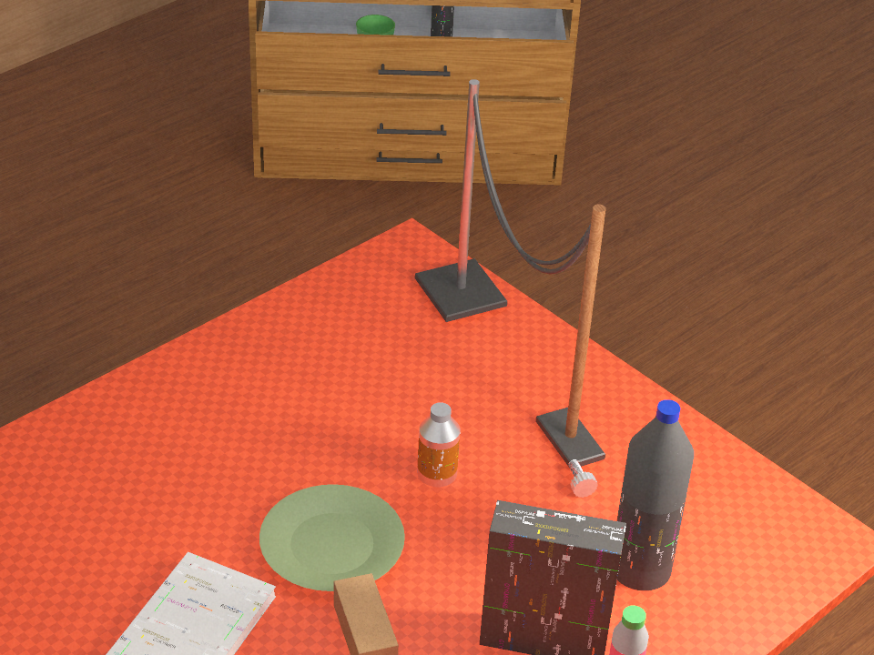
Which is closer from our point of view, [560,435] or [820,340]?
[560,435]

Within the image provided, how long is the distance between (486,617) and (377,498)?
300 millimetres

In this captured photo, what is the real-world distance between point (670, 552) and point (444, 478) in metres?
0.365

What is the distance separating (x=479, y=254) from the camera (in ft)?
13.116

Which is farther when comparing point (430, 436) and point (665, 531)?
point (430, 436)

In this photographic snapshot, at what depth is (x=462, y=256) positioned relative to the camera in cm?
281.1

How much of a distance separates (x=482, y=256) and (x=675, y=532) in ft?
5.735

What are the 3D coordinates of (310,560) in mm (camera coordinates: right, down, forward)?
(-179, 331, 2384)

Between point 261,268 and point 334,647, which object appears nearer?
point 334,647

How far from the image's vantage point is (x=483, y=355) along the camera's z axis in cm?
274.9

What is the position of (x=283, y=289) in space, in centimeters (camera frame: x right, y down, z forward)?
(-26.1, -6.4, 285.9)

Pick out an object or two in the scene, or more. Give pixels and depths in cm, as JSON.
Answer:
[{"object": "bottle", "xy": [630, 633], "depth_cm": 216.5}]

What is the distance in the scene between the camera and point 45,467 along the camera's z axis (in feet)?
8.237

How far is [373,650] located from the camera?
86.84 inches

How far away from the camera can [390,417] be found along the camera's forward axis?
262.6cm

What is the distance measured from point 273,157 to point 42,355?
0.826 m

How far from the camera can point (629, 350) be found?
12.298 feet

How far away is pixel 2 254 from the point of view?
3921 millimetres
